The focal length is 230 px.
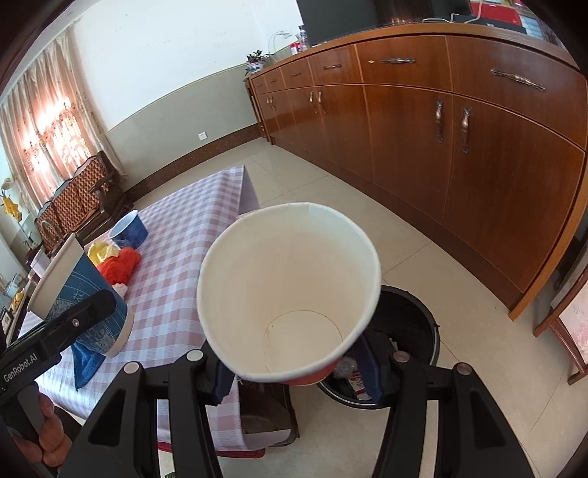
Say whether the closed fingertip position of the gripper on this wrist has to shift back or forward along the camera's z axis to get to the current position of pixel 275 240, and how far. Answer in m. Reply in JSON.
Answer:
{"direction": "back", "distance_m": 0.022}

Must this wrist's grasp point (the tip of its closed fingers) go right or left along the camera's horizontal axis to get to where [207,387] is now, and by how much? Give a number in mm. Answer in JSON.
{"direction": "left", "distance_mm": 33}

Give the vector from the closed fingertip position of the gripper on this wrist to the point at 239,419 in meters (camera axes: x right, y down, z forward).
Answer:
(-0.047, 0.098, 0.013)

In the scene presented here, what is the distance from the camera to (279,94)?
1.323 metres

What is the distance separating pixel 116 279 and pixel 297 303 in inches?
11.56

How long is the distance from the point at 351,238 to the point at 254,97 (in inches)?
93.64

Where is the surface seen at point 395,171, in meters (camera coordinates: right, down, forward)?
(0.387, -0.320, 0.779)

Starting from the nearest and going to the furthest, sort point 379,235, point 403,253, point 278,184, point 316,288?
point 316,288 < point 403,253 < point 379,235 < point 278,184

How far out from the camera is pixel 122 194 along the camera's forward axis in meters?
2.053

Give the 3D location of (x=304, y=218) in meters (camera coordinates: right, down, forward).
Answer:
(0.004, -0.016, 0.103)

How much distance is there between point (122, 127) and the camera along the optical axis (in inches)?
67.13

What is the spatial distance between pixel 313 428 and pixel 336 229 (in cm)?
58.0

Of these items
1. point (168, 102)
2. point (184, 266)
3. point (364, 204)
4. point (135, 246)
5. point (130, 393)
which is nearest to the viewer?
point (130, 393)

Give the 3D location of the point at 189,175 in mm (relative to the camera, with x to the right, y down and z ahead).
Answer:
(-1190, -861, 2205)

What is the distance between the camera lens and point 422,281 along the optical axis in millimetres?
677

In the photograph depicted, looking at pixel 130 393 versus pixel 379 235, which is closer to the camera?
pixel 130 393

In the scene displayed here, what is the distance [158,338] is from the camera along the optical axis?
0.198m

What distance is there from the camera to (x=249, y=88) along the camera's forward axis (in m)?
1.954

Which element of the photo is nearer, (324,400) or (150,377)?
(150,377)

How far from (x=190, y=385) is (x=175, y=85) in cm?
285.3

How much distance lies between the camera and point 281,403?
0.434 metres

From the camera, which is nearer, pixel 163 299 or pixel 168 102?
pixel 163 299

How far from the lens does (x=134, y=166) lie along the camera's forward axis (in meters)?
2.062

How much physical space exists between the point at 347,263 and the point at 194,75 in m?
2.836

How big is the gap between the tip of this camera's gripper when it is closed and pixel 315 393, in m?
0.518

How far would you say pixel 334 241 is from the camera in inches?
3.86

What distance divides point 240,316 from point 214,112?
277.0 centimetres
